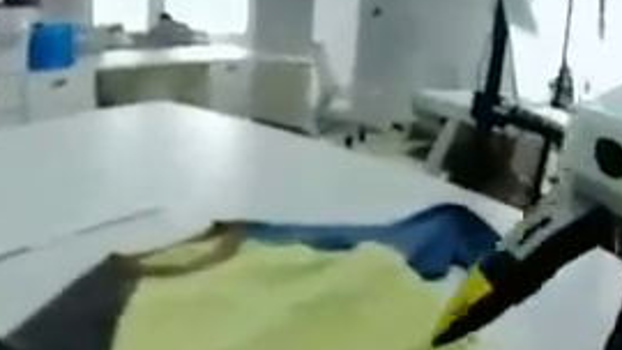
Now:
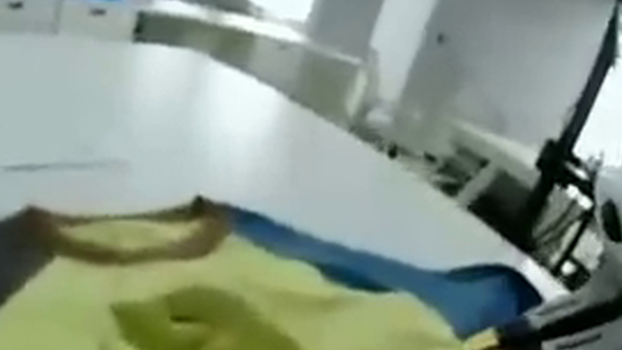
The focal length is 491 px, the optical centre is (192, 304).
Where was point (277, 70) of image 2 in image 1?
[234, 90]
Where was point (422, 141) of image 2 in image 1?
[387, 114]
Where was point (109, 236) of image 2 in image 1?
[168, 259]
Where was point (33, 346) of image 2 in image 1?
[154, 325]
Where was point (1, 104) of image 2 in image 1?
[42, 189]
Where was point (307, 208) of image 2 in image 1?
[292, 206]
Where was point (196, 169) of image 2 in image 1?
[207, 199]
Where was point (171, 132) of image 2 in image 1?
[176, 178]
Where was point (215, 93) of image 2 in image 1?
[194, 136]
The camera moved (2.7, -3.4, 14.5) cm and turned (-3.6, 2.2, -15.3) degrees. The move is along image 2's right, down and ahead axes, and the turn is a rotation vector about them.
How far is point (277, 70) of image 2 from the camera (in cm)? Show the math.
In image 1: (234, 90)
Lens distortion: too large to triangulate
Estimated depth ≈ 277.7 cm
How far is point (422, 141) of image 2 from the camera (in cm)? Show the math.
In image 1: (387, 114)
Lens distortion: too large to triangulate
Estimated depth ≈ 330.8 cm
